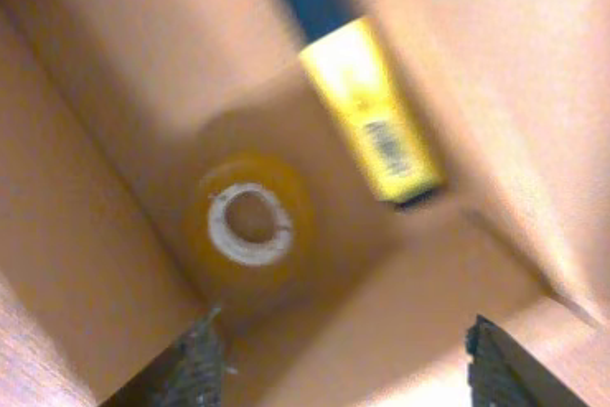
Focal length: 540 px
Query: Across, is the yellow tape roll bigger than 100 mm? Write 1 for yes and 0 for no.
Result: 0
Query: How far does the yellow tape roll located at (251, 208) sit from the yellow highlighter located at (343, 60), in millimetres?
Result: 78
